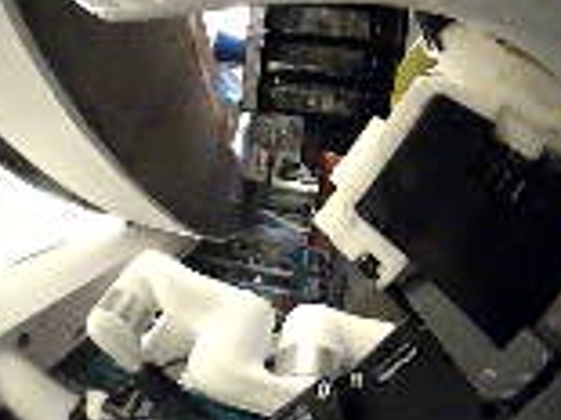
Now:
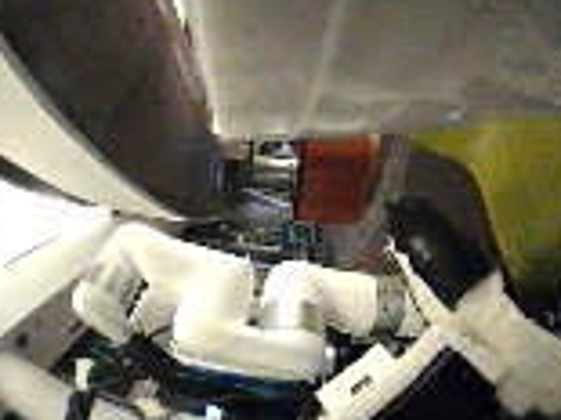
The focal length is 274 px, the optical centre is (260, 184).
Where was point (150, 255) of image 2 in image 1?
[169, 288]
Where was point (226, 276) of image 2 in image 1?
[245, 316]
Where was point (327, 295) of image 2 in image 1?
[346, 342]
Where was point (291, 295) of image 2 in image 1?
[310, 340]
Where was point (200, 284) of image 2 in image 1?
[219, 322]
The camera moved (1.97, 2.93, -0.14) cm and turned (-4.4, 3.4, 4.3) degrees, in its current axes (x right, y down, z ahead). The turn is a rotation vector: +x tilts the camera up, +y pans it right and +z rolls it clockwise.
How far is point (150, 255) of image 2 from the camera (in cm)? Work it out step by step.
Same point in image 1: (169, 288)
Lens distortion: too large to triangulate
Estimated depth ≈ 37.7 cm
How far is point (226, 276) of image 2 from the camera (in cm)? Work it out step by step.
Same point in image 1: (245, 316)
Lens distortion: too large to triangulate
Estimated depth ≈ 35.3 cm
